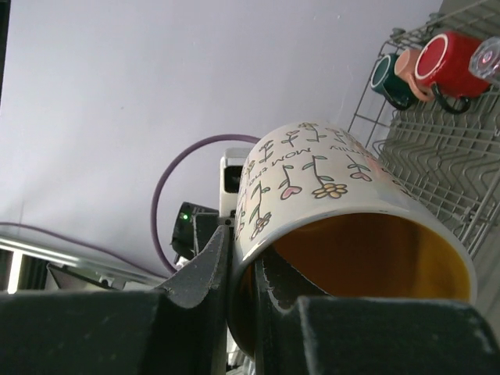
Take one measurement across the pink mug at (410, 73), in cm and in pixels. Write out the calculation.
Real span ≈ 9.3 cm
Opposite edges: (404, 51), (418, 99)
Span in the image = √((418 − 404)² + (99 − 51)²) = 50 px
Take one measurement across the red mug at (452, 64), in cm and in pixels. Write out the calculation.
Real span ≈ 11.4 cm
Opposite edges: (429, 41), (481, 93)
Span in the image = √((481 − 429)² + (93 − 41)²) = 74 px
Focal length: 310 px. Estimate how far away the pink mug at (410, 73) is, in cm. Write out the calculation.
Depth = focal length × real span / span in the image = 310 × 9.3 / 50 = 57.7 cm
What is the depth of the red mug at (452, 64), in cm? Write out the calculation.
Depth = focal length × real span / span in the image = 310 × 11.4 / 74 = 47.8 cm
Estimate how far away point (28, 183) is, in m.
0.786
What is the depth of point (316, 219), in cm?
9.6
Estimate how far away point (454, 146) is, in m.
0.500
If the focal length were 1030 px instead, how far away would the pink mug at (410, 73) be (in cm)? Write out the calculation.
Depth = focal length × real span / span in the image = 1030 × 9.3 / 50 = 191.6 cm
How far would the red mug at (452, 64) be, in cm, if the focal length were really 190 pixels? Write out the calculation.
Depth = focal length × real span / span in the image = 190 × 11.4 / 74 = 29.3 cm
